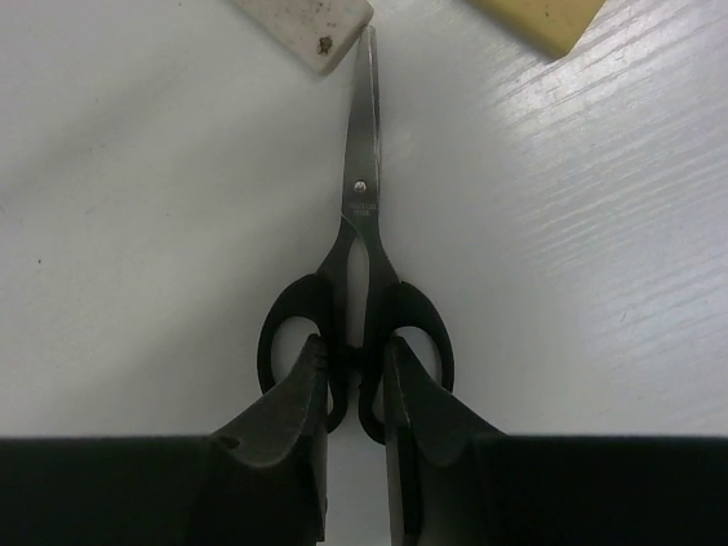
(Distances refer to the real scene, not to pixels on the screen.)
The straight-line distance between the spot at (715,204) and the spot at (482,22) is 7.5cm.
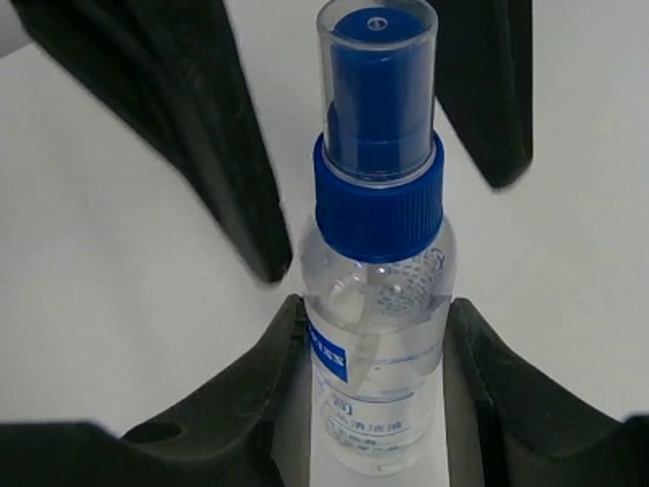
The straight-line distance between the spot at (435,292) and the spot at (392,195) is 2.6cm.
